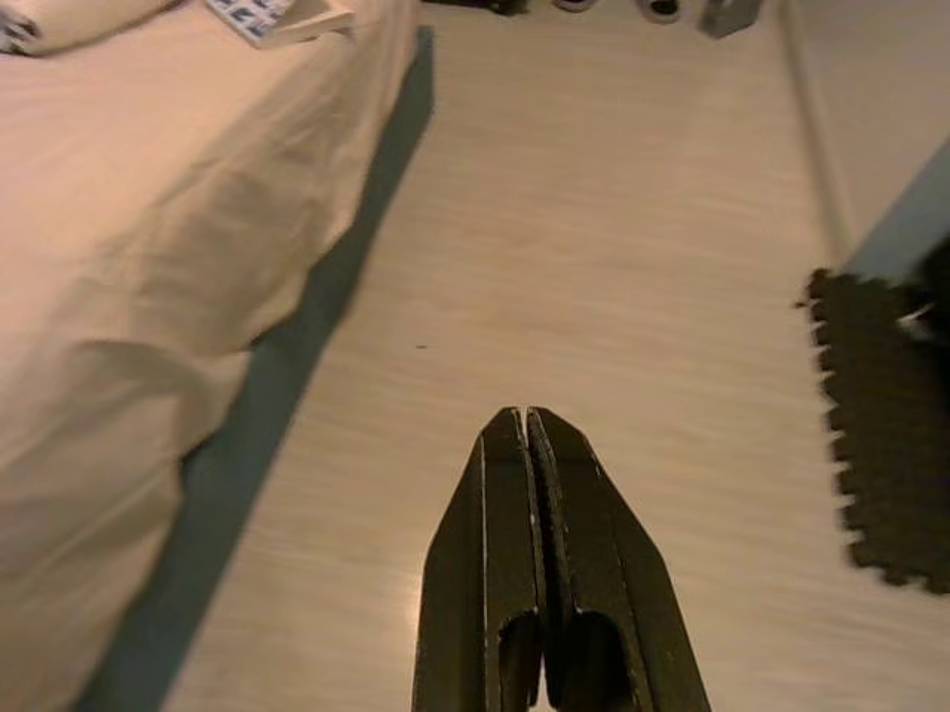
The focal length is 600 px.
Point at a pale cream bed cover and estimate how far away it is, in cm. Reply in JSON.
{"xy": [186, 163], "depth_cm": 59.5}
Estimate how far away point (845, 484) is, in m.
0.899
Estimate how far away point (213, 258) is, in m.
0.603
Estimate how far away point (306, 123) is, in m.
0.758
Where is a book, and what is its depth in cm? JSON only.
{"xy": [269, 22], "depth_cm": 80.1}
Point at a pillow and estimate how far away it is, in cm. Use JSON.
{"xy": [34, 25], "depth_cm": 68.0}
